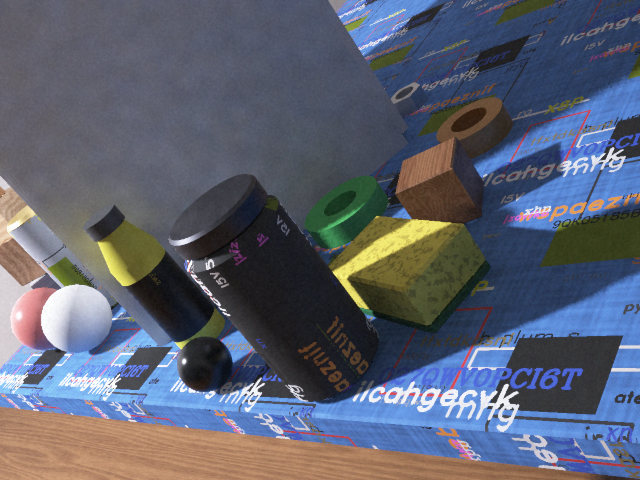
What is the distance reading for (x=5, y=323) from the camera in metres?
2.795

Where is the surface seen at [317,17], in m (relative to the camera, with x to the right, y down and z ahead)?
(-0.002, -0.188, 0.646)

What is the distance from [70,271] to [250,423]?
0.353 meters

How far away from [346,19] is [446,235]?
2.872ft

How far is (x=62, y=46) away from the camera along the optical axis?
583 mm

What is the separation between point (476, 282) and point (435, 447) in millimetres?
108

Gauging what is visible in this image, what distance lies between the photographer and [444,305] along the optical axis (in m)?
0.456

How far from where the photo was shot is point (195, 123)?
632 millimetres

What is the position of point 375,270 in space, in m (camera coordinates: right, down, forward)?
(0.034, 0.019, 0.475)

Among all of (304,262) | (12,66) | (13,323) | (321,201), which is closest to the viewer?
(304,262)

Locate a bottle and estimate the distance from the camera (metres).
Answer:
(153,278), 0.590 metres

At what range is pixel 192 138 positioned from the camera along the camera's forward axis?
634mm

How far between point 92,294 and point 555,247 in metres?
0.464

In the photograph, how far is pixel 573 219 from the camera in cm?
46.4

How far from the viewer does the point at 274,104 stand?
0.651m

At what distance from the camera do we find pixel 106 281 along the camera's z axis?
638mm

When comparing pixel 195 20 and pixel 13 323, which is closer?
pixel 195 20

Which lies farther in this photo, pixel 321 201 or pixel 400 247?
pixel 321 201
